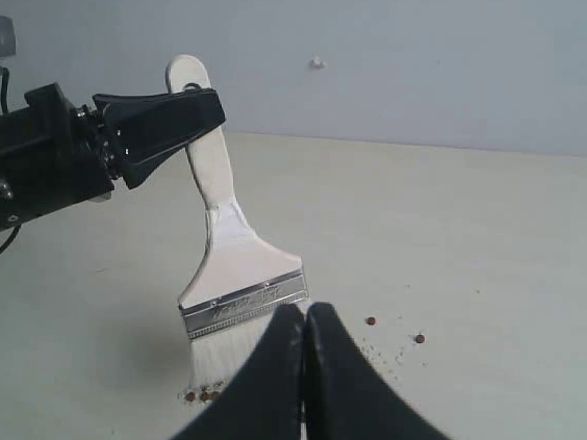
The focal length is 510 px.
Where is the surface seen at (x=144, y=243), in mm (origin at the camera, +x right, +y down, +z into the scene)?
(-194, 31, 673)

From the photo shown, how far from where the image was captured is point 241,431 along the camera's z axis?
2.74 inches

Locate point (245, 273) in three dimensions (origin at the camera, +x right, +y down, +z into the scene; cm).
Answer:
(-3.5, 3.8, 37.1)

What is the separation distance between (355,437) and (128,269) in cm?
60.9

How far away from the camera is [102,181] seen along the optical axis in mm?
328

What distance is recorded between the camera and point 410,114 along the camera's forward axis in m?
0.70

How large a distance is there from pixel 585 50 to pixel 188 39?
1.757ft

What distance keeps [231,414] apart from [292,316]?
0.04m

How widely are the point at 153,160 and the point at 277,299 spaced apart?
0.13m

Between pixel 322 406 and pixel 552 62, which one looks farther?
pixel 552 62

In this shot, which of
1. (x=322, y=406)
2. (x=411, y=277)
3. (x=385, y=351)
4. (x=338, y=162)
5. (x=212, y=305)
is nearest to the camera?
(x=322, y=406)

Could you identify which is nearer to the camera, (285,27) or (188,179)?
(285,27)

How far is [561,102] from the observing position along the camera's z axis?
1.969 feet

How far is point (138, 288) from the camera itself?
1.990 feet

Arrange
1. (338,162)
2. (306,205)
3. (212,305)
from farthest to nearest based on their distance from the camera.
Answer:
1. (338,162)
2. (306,205)
3. (212,305)

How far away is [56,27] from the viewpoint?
87.5cm

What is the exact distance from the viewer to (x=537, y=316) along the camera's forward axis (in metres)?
0.47

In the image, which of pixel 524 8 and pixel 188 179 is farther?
pixel 188 179

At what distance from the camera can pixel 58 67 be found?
3.070ft

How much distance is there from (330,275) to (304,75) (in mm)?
322

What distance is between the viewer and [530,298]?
18.98 inches

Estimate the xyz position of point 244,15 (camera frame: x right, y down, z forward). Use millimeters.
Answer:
(-69, -288, 712)

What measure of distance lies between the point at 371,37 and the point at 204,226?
32.7cm
